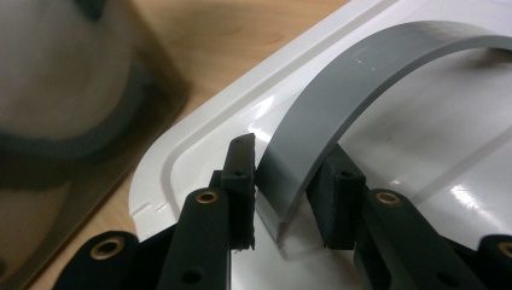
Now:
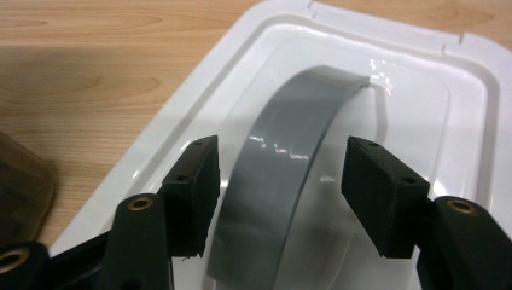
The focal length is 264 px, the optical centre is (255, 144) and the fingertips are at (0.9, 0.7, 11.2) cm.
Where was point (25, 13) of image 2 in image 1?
out of view
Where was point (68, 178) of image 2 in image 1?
[196, 95]
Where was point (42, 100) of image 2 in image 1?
[199, 39]
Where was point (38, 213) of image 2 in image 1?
[171, 110]
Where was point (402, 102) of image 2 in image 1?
out of view
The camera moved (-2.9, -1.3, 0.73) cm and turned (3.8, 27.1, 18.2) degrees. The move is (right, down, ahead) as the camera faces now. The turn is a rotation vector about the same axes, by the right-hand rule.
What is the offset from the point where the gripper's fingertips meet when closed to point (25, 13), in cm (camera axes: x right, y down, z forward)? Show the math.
Match in image 1: out of view, so can't triangulate
Depth ≈ 21.9 cm
Right of the camera ≈ -19.2 cm
Down from the camera ≈ -11.0 cm
Offset = (right, down, depth) − fingertips = (-19.2, -11.0, 21.9) − (0.9, 0.7, 11.2) = (-20.1, -11.7, 10.7) cm
Between the fingers? no
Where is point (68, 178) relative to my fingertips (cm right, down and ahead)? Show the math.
Match in image 1: (196, 95)
Lens distortion: small
Without the rotation = (196, 95) rotated by (-3.8, -27.1, -18.2) degrees = (25, 152)
Disparity in x = 25 − 68 = -43 px
Pixels from centre = 25 − 255 = -230 px
Depth = (focal length × move right − pixels from centre × move ahead) ÷ disparity = (264 × (-2.9) − (-230) × 0.73) ÷ (-43) = (-765.6 − (-167.9)) ÷ (-43) = -597.7 ÷ (-43) = 13.9 cm
Right of the camera ≈ -10.0 cm
Down from the camera ≈ 1.8 cm
Offset = (right, down, depth) − fingertips = (-10.0, 1.8, 13.9) − (0.9, 0.7, 11.2) = (-10.9, 1.1, 2.7) cm
Between the fingers? no
